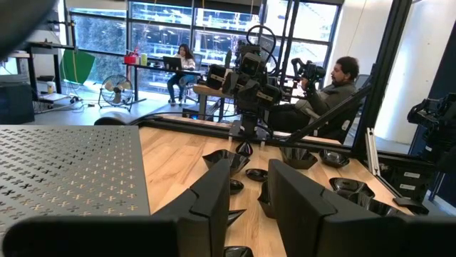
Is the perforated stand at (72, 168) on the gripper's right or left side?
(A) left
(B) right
(A) left
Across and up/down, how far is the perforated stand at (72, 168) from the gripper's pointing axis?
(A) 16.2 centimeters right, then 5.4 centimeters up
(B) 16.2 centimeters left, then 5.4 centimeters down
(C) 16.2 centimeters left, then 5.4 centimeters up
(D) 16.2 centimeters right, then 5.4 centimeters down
(B) 16.2 centimeters left, then 5.4 centimeters down
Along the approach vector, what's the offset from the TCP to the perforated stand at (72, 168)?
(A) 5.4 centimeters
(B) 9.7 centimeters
(B) 9.7 centimeters
